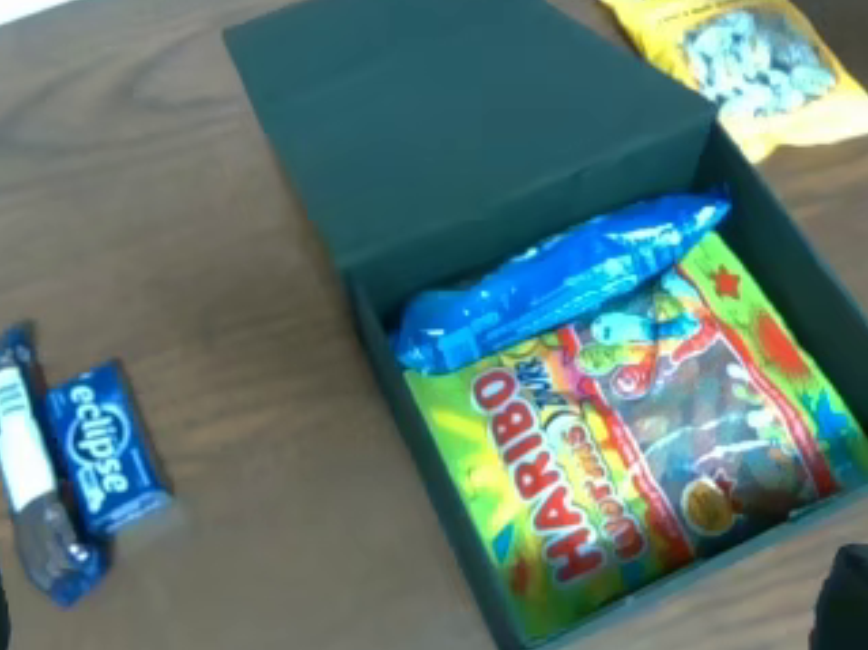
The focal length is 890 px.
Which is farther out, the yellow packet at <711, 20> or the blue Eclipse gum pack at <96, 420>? yellow packet
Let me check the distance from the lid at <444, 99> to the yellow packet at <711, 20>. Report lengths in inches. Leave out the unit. 6.6
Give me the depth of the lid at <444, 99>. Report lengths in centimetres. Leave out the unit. 50.7
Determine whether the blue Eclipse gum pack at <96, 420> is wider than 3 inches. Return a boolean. False
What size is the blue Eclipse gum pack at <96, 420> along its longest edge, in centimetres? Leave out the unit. 7.9
